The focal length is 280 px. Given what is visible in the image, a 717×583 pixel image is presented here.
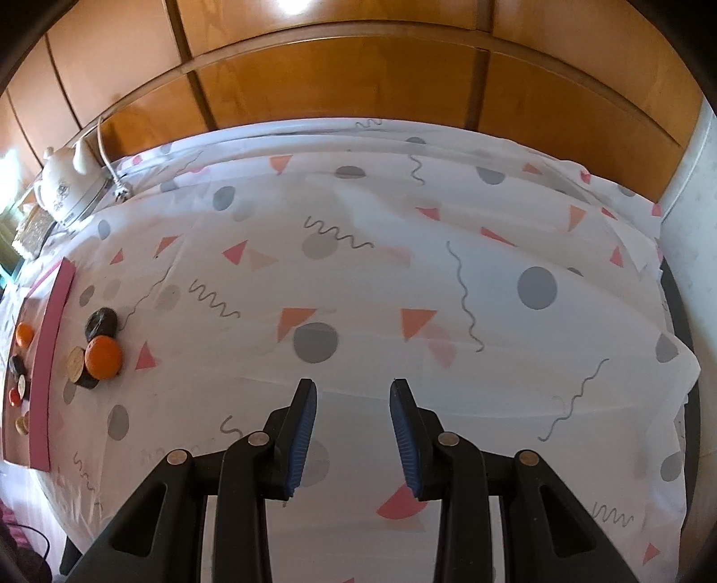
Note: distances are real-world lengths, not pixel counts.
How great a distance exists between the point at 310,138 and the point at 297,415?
0.318 meters

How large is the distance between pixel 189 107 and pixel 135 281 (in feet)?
0.973

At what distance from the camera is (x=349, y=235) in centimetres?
22.7

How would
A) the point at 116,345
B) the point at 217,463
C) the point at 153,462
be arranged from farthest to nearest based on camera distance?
the point at 116,345 → the point at 153,462 → the point at 217,463

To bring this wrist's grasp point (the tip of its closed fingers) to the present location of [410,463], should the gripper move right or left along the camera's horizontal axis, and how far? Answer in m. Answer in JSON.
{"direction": "right", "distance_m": 0.017}

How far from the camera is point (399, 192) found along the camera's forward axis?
0.227 m

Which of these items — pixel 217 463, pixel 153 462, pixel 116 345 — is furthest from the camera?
pixel 116 345

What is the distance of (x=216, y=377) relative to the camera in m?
0.174

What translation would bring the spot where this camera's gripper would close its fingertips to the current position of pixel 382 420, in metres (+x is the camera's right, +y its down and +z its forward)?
(0.017, 0.028, 0.026)

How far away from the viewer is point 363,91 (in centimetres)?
26.1

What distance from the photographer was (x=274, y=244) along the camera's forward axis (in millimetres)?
229

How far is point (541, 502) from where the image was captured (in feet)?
0.148

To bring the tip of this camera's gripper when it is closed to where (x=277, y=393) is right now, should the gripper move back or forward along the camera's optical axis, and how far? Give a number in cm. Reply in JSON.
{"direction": "forward", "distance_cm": 3.9}

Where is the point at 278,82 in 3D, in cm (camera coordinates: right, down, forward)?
(-9.7, -30.2, 25.7)

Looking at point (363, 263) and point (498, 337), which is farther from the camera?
point (363, 263)

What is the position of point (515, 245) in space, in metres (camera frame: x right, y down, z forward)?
(0.145, -0.059, 0.208)

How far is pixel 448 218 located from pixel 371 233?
6.9 centimetres

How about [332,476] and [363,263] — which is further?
[363,263]

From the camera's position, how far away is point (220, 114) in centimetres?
30.2

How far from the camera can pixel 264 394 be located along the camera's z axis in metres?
0.168

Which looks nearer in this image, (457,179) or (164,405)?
(164,405)

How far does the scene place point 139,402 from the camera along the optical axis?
0.538ft

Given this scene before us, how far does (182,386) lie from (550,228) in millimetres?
351

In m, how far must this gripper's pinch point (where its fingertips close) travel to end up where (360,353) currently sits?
0.049

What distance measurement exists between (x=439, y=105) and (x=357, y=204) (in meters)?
0.194

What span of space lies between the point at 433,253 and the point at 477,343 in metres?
0.075

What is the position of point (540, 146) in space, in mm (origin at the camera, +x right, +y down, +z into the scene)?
(251, -222, 253)
